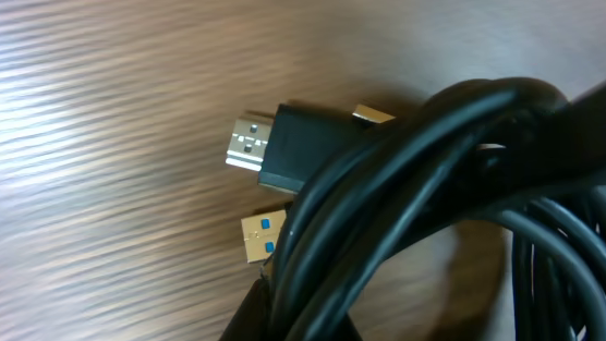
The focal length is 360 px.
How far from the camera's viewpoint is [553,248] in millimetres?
93

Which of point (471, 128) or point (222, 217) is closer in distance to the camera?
point (471, 128)

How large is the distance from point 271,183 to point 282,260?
2.4 centimetres

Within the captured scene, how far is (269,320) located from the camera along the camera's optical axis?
7.3cm

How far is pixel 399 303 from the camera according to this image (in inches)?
4.66

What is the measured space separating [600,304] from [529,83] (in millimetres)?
68

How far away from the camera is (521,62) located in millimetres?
108

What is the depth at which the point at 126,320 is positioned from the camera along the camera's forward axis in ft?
0.321

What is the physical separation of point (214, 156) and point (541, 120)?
0.242 feet

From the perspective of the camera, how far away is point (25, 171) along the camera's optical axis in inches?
3.28

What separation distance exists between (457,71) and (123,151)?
3.72 inches

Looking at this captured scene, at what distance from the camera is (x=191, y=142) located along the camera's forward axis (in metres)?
0.091

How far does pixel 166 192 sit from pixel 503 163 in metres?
0.080

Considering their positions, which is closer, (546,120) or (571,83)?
(546,120)

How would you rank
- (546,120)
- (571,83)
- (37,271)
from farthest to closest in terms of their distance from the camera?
(571,83) → (37,271) → (546,120)

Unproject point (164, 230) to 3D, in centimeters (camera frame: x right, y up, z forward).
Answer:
(-3.8, -1.6, 9.4)

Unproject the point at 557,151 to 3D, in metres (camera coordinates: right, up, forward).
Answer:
(0.047, 0.003, 0.065)

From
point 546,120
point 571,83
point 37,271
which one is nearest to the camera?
point 546,120

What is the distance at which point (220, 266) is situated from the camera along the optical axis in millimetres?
101

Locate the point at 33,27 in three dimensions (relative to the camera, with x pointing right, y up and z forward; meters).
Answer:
(-0.060, 0.032, 0.077)

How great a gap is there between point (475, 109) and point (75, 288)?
10.6 cm

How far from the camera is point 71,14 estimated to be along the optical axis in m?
0.078

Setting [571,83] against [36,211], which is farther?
[571,83]
